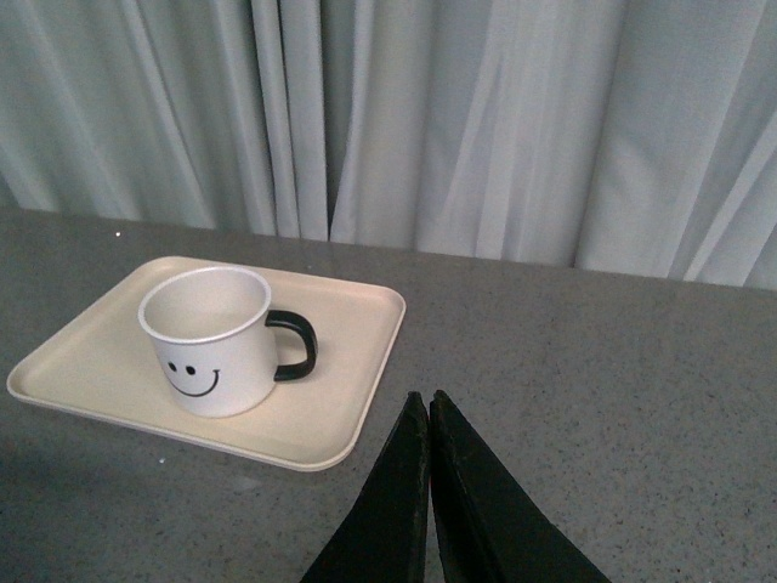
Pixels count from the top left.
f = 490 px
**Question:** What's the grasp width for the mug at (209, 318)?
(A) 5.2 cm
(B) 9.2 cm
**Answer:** B

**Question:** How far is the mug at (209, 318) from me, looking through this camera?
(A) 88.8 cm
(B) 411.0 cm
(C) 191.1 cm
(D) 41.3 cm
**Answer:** D

